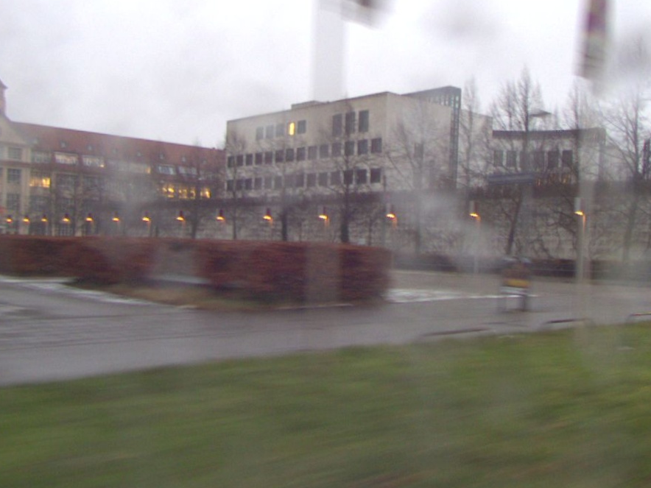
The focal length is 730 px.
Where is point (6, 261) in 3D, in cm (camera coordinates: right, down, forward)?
(-1018, 54, 2292)

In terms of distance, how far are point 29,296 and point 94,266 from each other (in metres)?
3.37

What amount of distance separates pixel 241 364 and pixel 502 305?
429 inches

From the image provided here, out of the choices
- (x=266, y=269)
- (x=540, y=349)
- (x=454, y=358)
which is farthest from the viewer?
(x=266, y=269)

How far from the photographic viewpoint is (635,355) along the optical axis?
9603 millimetres

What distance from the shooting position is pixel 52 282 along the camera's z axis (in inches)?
777

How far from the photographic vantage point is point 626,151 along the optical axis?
128ft

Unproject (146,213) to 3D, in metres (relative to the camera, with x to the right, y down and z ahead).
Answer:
(-16.22, -2.62, 65.76)

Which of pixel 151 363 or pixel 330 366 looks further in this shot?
pixel 330 366

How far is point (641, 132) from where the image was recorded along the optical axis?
42809 mm

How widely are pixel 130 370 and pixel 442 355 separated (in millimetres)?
4013

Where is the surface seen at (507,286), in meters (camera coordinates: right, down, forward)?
(4.33, 0.99, 17.59)

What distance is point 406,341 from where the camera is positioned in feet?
33.6

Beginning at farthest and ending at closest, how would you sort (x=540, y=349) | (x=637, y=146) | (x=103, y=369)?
1. (x=637, y=146)
2. (x=540, y=349)
3. (x=103, y=369)

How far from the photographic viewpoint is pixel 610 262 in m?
44.5

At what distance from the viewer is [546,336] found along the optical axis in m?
11.4

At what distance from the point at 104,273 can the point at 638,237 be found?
42290mm

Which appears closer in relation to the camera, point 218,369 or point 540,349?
point 218,369

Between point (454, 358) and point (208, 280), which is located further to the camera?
point (208, 280)

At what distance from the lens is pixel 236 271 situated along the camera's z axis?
15045 mm

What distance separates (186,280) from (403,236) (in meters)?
52.2

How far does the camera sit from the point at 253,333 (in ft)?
36.0

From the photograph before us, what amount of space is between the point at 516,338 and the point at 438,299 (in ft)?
24.2
